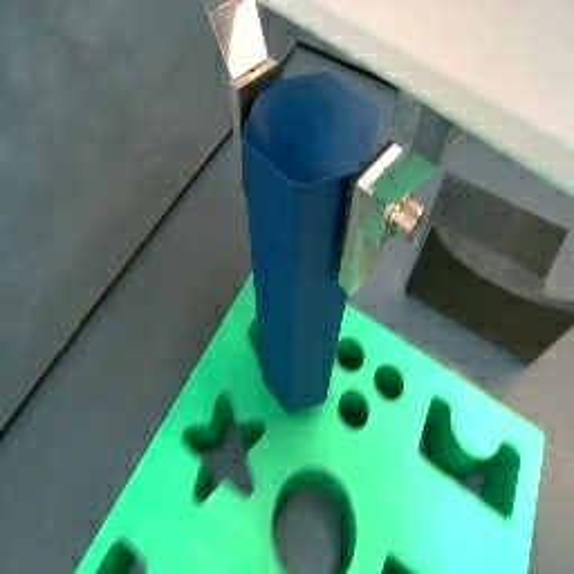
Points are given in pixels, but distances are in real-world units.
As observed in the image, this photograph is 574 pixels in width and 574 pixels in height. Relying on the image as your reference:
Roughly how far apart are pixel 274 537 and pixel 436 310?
0.215 metres

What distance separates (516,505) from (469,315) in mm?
134

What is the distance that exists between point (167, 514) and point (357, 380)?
146 mm

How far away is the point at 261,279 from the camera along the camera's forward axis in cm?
16.6

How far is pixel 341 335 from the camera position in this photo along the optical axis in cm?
27.4

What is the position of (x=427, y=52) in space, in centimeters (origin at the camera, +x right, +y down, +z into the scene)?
(2.9, -3.5, 6.8)

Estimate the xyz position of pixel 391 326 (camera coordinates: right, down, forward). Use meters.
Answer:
(0.106, 0.026, 0.335)

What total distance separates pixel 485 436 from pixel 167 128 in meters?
0.367

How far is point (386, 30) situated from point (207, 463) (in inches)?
10.42

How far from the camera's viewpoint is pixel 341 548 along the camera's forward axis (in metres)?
0.254

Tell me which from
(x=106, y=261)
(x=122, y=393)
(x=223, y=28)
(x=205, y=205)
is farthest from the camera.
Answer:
(x=205, y=205)

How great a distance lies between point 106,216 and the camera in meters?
0.340

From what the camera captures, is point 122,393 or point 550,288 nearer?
point 122,393

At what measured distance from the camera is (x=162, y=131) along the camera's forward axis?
379 millimetres

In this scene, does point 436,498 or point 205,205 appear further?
point 205,205

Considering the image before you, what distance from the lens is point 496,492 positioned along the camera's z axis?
24.9 cm

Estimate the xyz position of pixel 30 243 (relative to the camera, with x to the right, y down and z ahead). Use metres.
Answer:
(-0.212, -0.029, 0.295)

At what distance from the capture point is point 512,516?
0.221 meters

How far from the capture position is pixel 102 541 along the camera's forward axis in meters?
0.214

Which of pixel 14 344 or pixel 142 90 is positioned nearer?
pixel 14 344

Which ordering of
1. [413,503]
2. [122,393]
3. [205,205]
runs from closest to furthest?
[413,503] < [122,393] < [205,205]

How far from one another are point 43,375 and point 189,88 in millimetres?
270

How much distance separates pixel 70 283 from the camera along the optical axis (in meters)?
0.319
